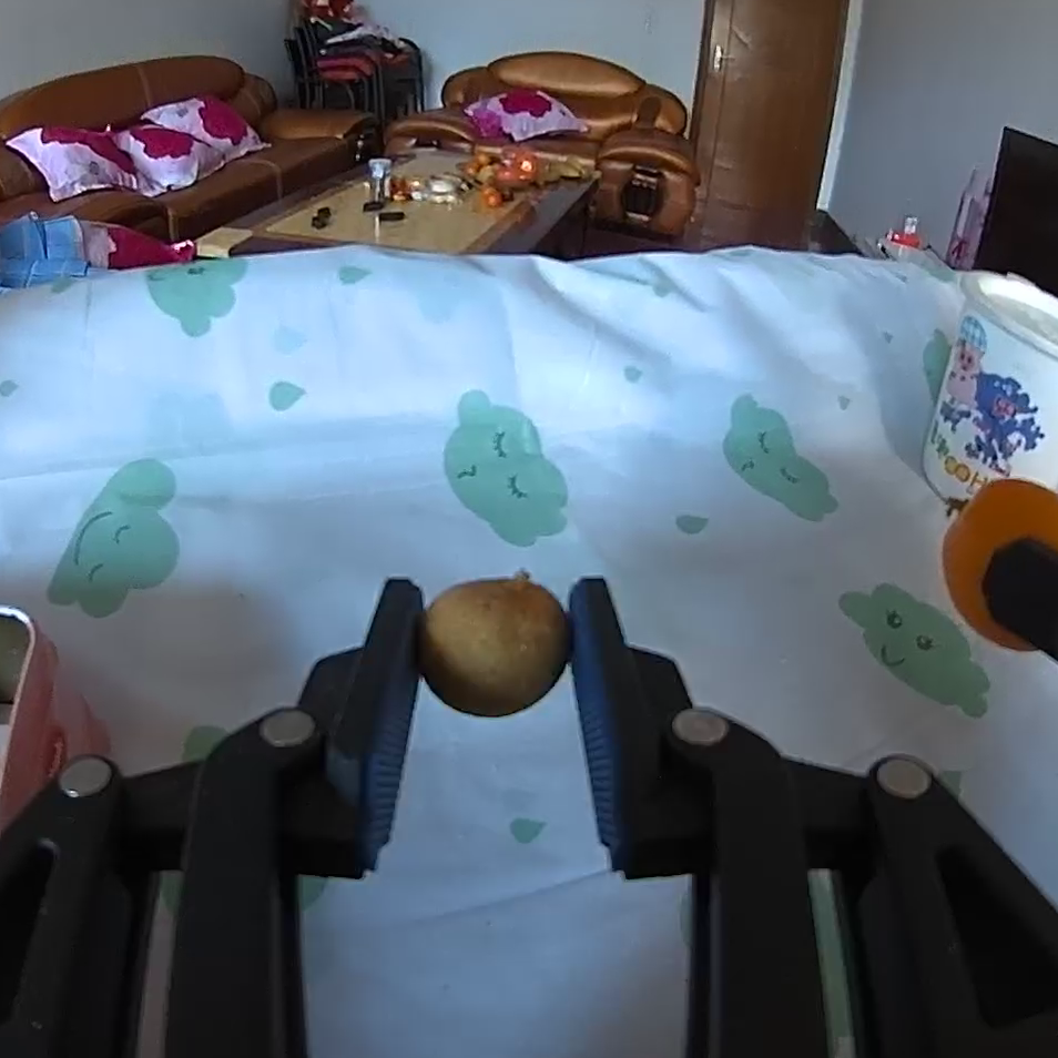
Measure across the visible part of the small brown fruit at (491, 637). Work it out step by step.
True span ≈ 2.3 cm
Edge pixels: (483, 578), (504, 717)
Span in the image = √((504 - 483)² + (717 - 578)²) = 141 px
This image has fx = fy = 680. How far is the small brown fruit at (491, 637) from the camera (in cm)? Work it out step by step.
Distance from the camera = focal length · true span / span in the image = 680 · 2.3 / 141 = 11.1 cm
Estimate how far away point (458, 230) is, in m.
1.588
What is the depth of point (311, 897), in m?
0.124
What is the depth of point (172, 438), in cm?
23.6
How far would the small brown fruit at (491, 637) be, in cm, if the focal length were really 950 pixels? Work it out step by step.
Distance from the camera = focal length · true span / span in the image = 950 · 2.3 / 141 = 15.5 cm
